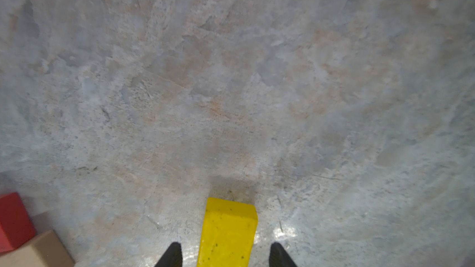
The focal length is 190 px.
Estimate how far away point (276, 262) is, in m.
0.083
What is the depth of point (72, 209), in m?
0.124
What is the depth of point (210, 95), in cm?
10.6
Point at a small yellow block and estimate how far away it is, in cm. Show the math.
Position in the image: (230, 218)
Opposite edges: (199, 248), (249, 257)
Size in pixels = sqrt((249 - 199)^2 + (257 - 248)^2) = 51 px
True size: about 2.9 cm
Distance from the camera = focal length * true size / size in pixels = 190 * 2.9 / 51 = 10.8 cm
